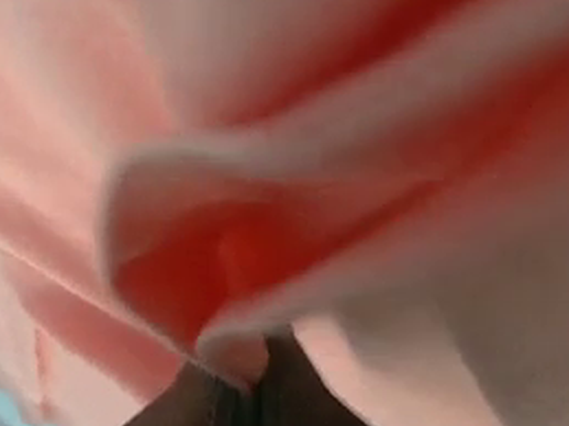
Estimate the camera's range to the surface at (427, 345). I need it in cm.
Approximately 14.0 centimetres
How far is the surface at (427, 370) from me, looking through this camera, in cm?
Approximately 14.4 centimetres
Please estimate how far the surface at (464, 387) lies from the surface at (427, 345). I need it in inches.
Approximately 0.4 inches
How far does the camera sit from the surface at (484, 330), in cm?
Approximately 13.0 centimetres
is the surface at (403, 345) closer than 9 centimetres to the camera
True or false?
False
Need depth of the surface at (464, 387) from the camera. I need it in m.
Approximately 0.141 metres
